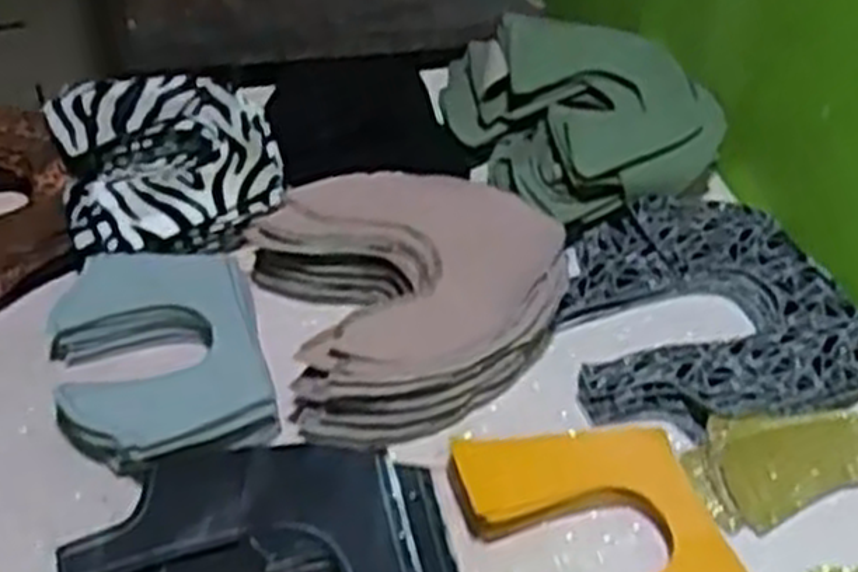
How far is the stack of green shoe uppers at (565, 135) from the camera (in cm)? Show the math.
Opposite edges: (444, 122), (726, 122)
Physical size ~ 20.6 cm
Size in the image = 726 - 444 = 282 px
Focal length ~ 1120 px
Depth = focal length * physical size / size in the image = 1120 * 20.6 / 282 = 81.8 cm
